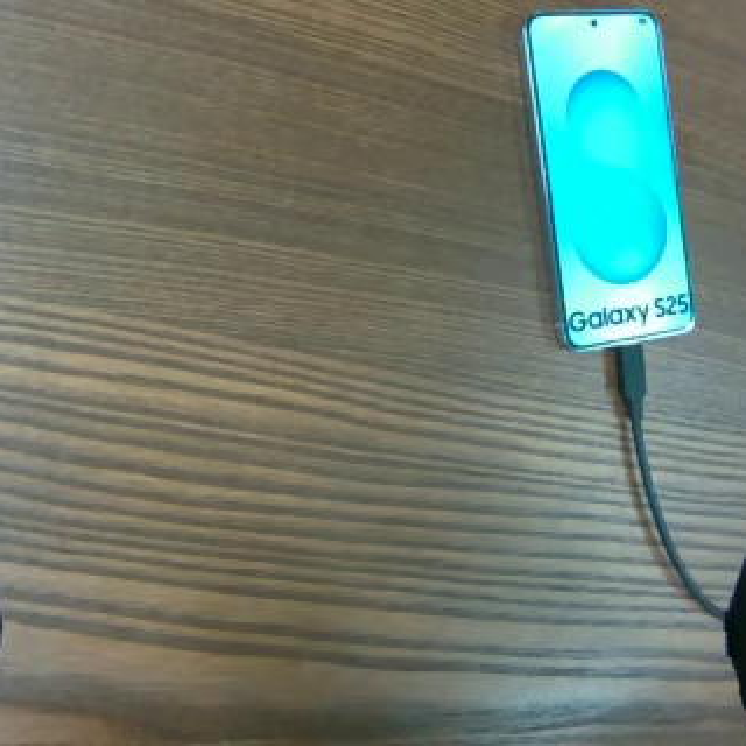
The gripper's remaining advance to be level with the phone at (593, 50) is 27.8 centimeters.
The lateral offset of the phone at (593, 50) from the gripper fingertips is 9.7 centimeters right.
